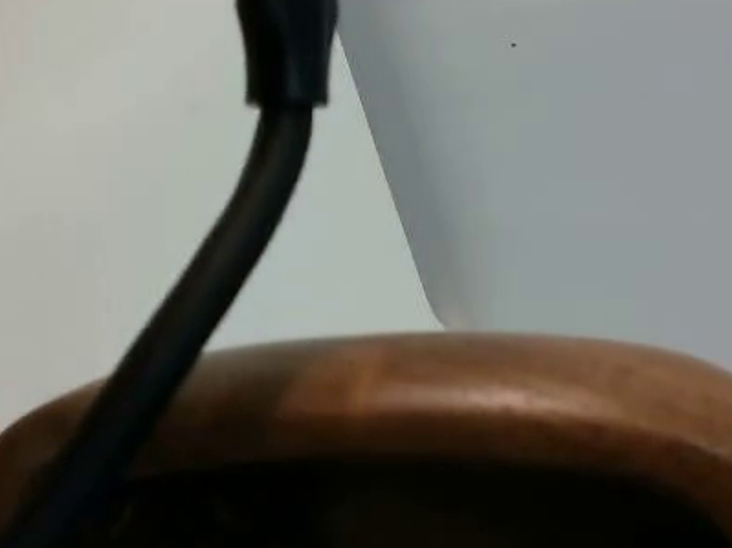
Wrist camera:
Which of these two is further from the camera: pixel (263, 96), pixel (55, 303)?
Answer:
pixel (55, 303)
Estimate depth: pixel (367, 66). [cm]
Answer:
60.1 cm
camera distance: pixel (83, 76) less than pixel (661, 209)?
Answer:
yes
Give an estimate of the distance between pixel (83, 76) and pixel (263, 96). [cm]
Answer:
36.7 cm
How far is pixel (6, 134) beyond pixel (244, 360) as seen from the camera? [cm]
Answer:
31.9 cm
